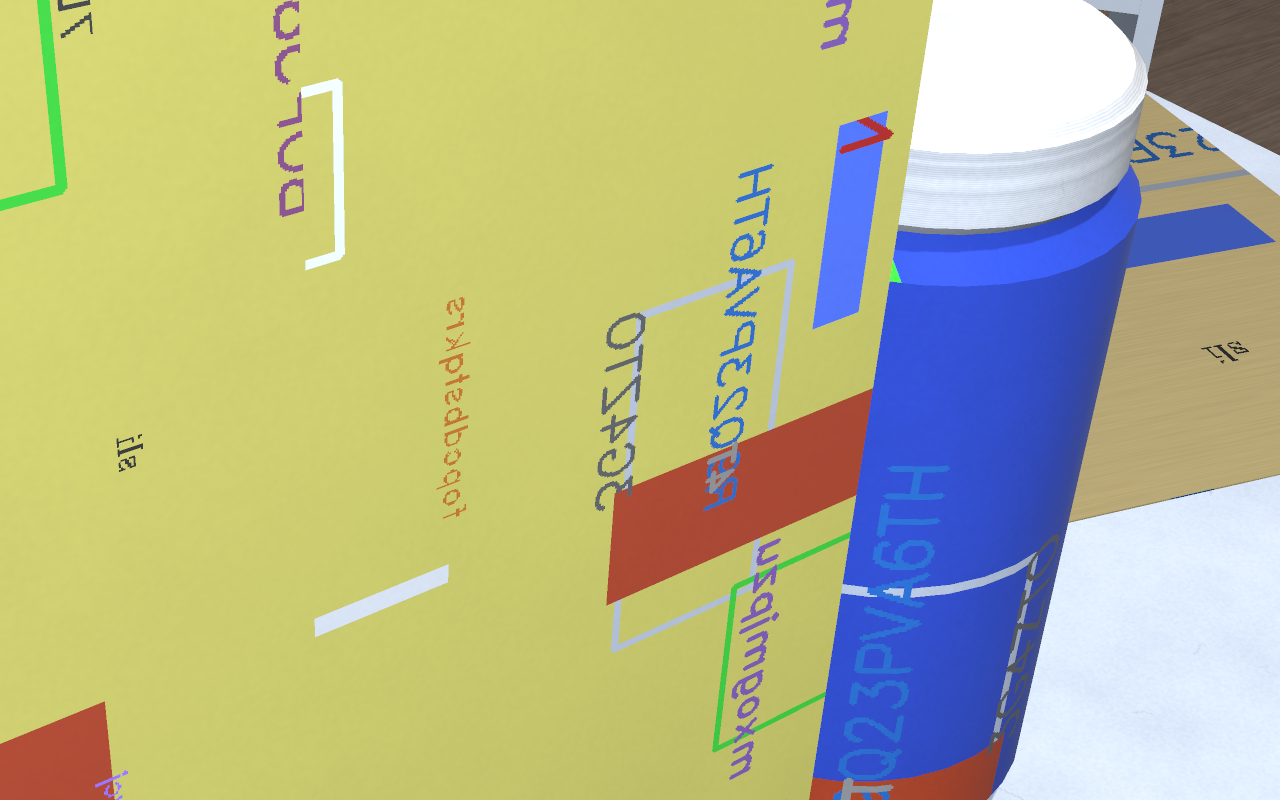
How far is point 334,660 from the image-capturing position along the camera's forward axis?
20.1cm

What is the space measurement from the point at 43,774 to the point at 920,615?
0.509 feet

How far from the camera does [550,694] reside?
22.4 centimetres

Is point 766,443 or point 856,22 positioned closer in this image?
point 856,22

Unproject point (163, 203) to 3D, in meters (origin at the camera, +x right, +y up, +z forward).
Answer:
(-0.036, 0.015, 0.163)

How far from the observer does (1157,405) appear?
45.5cm

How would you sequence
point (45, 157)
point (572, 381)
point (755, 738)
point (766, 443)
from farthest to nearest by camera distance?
point (755, 738) → point (766, 443) → point (572, 381) → point (45, 157)

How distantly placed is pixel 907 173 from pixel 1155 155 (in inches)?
11.79

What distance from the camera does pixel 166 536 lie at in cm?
18.0

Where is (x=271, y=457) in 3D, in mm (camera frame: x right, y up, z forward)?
(-32, -5, 183)

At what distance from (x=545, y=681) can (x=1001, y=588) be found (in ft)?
0.362

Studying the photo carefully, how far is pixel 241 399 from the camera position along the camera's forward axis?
0.178m

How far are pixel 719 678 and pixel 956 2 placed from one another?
0.113 m

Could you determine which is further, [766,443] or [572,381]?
[766,443]

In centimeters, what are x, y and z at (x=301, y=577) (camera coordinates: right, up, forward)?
(-3.1, -1.6, 19.3)

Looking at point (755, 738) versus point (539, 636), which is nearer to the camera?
point (539, 636)

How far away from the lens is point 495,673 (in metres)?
0.217

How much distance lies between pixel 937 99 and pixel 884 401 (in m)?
0.041

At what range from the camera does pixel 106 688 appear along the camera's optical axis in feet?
0.605

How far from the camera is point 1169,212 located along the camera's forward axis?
0.527 m

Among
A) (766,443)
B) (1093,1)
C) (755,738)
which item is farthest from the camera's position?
(1093,1)

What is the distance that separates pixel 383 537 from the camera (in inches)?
7.75

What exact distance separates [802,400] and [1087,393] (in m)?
0.091
